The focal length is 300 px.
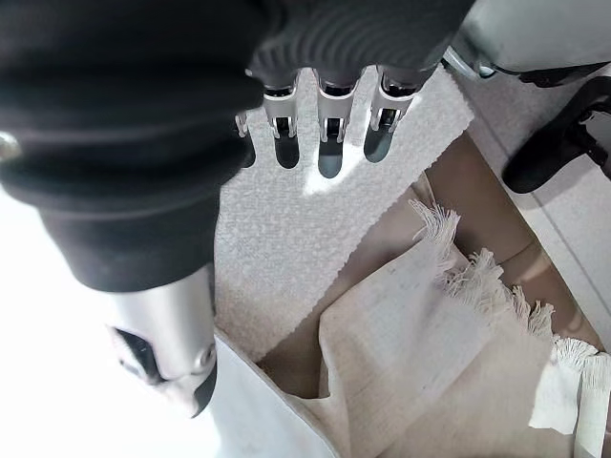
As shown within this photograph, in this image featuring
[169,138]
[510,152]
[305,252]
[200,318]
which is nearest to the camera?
[169,138]

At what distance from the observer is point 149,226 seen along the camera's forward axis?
0.237 feet

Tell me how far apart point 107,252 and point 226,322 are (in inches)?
8.39

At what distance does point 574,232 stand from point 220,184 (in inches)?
32.73

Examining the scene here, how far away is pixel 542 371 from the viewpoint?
380mm

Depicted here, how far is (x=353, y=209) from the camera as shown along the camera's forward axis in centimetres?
30.0

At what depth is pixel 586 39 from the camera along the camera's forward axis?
0.17 metres

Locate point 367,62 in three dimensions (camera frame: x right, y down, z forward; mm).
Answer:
(20, -50, 83)

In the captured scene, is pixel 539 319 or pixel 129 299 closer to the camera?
pixel 129 299

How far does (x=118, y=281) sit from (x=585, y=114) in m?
0.68

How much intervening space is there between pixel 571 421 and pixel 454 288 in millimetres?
251

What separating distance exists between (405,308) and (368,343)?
0.180 ft

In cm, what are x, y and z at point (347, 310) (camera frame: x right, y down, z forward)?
(5.5, 6.7, 30.0)

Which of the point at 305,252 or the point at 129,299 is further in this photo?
the point at 305,252

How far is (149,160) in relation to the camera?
0.210 feet

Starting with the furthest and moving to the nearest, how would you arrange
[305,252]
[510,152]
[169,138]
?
[510,152], [305,252], [169,138]

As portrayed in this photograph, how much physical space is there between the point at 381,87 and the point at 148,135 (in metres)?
0.10

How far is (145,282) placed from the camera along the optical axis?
7.8cm

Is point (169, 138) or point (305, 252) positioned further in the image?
point (305, 252)

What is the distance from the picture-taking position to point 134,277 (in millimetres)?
77

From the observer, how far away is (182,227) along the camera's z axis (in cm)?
7.6

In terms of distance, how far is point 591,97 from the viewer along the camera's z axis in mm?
478

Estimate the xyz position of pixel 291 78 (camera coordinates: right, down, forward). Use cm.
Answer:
(0.0, -6.8, 12.6)
